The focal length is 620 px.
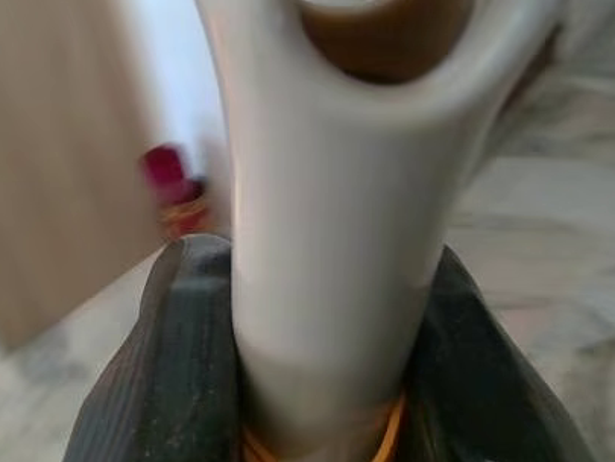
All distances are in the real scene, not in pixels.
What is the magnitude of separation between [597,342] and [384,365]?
1.102 metres

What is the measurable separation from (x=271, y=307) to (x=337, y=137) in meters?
0.024

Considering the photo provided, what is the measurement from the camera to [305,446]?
70 millimetres

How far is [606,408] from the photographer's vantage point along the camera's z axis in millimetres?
954

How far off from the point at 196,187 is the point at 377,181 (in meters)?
1.047

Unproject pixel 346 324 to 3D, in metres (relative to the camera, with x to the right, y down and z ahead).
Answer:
(0.004, 0.009, 0.062)

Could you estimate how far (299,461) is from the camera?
0.072m

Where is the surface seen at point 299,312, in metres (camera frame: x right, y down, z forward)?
(-0.001, 0.008, 0.061)

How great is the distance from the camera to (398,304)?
6.3 centimetres

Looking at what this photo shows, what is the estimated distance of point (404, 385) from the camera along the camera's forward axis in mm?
72

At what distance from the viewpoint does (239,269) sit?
0.204ft

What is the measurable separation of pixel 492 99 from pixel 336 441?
0.046 m

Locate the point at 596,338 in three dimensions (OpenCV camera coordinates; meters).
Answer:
(0.472, 0.176, 1.057)

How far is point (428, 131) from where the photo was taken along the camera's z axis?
0.077 m

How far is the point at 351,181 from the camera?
0.250 ft

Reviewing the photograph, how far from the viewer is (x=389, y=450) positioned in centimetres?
7.2
